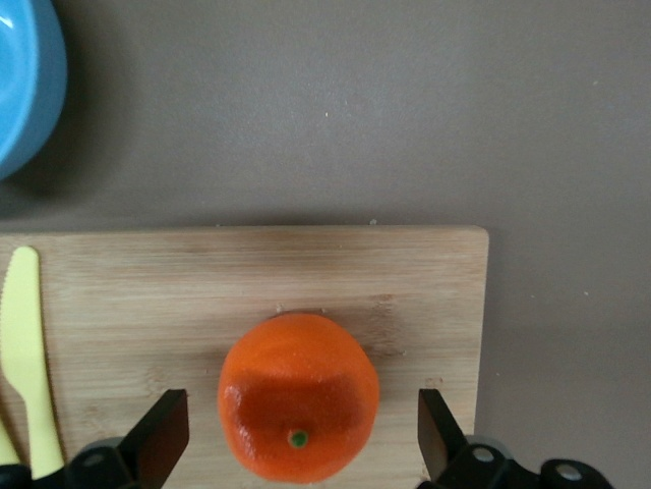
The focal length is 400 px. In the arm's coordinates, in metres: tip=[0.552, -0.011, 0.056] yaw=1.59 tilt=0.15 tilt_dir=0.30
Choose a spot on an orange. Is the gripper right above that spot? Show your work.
Orange: pixel (299, 391)
Going straight down, the gripper lands at: (303, 398)
Gap right in the picture ≈ -0.001 m
Gap up in the picture ≈ 0.005 m
Picture right, in the arm's axes = (cos(yaw), sin(yaw)) = (cos(1.59), sin(1.59)) = (-0.019, 1.000)
Picture up, in the arm's axes = (-sin(yaw), cos(yaw)) = (-1.000, -0.019)
Move = gap right * picture right + gap up * picture up = -0.001 * (-0.019, 1.000) + 0.005 * (-1.000, -0.019) = (-0.005, -0.001) m
New position = tip + move = (0.552, -0.011) + (-0.005, -0.001) = (0.547, -0.012) m
Distance to move = sqrt((-0.005)^2 + (-0.001)^2) = 0.005 m
Lined up (within 0.02 m)? 0.005 < 0.02, so yes
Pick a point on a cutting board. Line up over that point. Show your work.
Cutting board: pixel (148, 308)
Going straight down, the gripper lands at: (303, 398)
Gap right in the picture ≈ -0.081 m
Gap up in the picture ≈ 0.024 m
Picture right, in the arm's axes = (cos(yaw), sin(yaw)) = (cos(1.59), sin(1.59)) = (-0.019, 1.000)
Picture up, in the arm's axes = (-sin(yaw), cos(yaw)) = (-1.000, -0.019)
Move = gap right * picture right + gap up * picture up = -0.081 * (-0.019, 1.000) + 0.024 * (-1.000, -0.019) = (-0.022, -0.081) m
New position = tip + move = (0.552, -0.011) + (-0.022, -0.081) = (0.530, -0.092) m
Distance to move = sqrt((-0.022)^2 + (-0.081)^2) = 0.084 m
Lined up already (within 0.02 m)? 0.084 >= 0.02, so no
